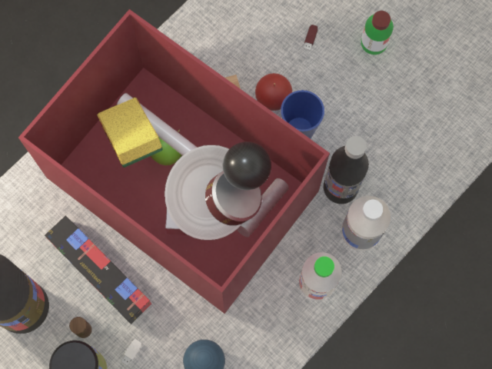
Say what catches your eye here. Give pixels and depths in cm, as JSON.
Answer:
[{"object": "sponge", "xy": [130, 132], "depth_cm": 153.4}, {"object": "cup", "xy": [303, 111], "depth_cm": 167.7}]

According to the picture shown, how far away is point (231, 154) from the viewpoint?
146.7 cm

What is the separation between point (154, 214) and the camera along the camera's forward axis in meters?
1.655

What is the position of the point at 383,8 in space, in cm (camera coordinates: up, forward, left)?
(31.2, 175.9, -24.4)

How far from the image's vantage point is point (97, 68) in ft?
5.058

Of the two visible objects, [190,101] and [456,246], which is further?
[456,246]

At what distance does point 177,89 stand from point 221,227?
0.923ft

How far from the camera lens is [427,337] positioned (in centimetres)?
229.3

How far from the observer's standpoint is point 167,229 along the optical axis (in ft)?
5.283

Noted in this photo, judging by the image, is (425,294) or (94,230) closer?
(94,230)

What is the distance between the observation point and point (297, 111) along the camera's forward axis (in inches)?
65.91

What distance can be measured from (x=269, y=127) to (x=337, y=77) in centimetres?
25.1

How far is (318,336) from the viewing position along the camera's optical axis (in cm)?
160.5

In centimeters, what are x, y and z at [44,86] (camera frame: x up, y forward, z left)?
(24.3, 245.3, 49.8)

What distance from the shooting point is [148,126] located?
1.536 meters

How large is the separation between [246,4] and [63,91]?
0.431m

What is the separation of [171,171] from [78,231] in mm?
211

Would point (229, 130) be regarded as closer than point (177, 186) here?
No
